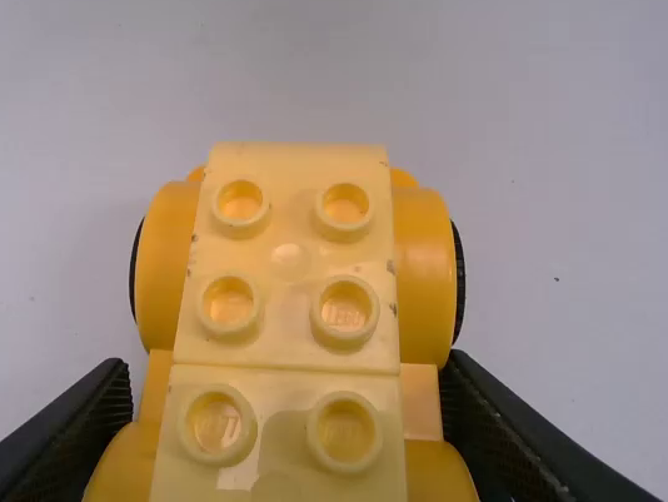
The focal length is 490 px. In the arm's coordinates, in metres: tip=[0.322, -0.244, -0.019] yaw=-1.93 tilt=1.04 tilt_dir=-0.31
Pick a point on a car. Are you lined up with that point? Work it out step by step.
Car: at (288, 314)
Where the gripper would land if lowered straight down: (282, 383)
Gap right in the image ≈ 0.004 m
Gap up in the image ≈ 0.001 m
Image right, in the arm's axes = (cos(yaw), sin(yaw)) = (cos(-1.93), sin(-1.93)) = (-0.352, -0.936)
Image up, in the arm's axes = (-sin(yaw), cos(yaw)) = (0.936, -0.352)
Move = gap right · image right + gap up · image up = 0.004 · (-0.352, -0.936) + 0.001 · (0.936, -0.352) = (0.000, -0.004) m
New position = tip + move = (0.322, -0.244) + (0.000, -0.004) = (0.322, -0.248) m
Length of the move = √(0.000² + (-0.004)²) = 0.004 m
Lined up (within 0.02 m)? 0.004 < 0.02, so yes
